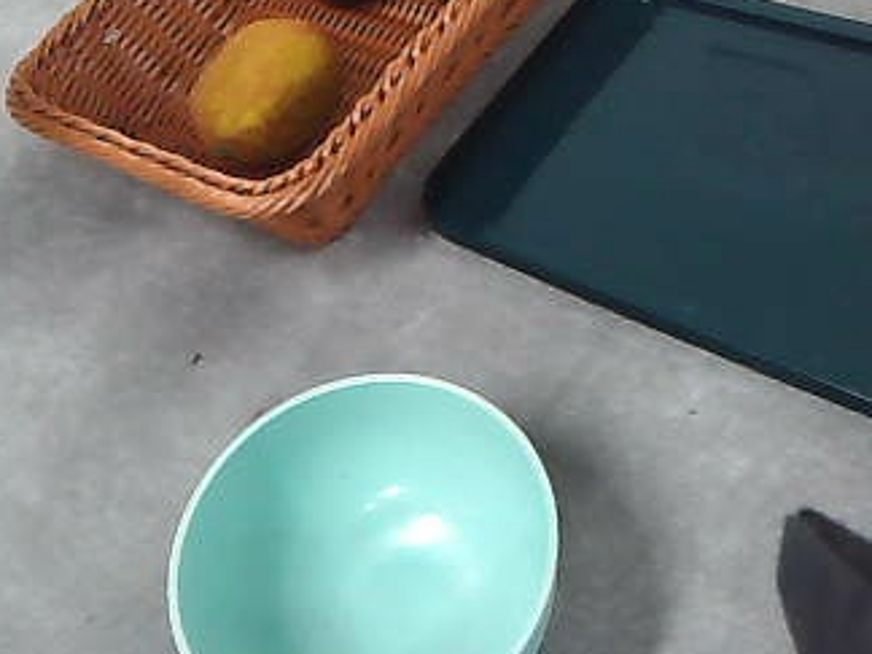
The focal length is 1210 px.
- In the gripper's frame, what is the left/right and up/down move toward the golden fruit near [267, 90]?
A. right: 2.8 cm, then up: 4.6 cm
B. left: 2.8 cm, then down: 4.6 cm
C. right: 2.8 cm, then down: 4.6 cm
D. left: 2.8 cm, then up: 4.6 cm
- B
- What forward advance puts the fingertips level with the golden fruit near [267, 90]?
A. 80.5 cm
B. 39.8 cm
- B
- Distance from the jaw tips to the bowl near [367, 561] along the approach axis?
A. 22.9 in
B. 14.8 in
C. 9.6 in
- C
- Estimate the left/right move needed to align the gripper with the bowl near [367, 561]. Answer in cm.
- Right: 1.1 cm.
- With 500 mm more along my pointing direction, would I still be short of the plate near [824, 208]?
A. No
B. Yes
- A
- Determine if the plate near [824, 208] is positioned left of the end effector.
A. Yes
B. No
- B
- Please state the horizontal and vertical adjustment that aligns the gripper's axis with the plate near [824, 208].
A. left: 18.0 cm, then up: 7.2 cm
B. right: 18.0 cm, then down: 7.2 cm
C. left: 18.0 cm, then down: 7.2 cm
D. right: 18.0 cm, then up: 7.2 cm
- B
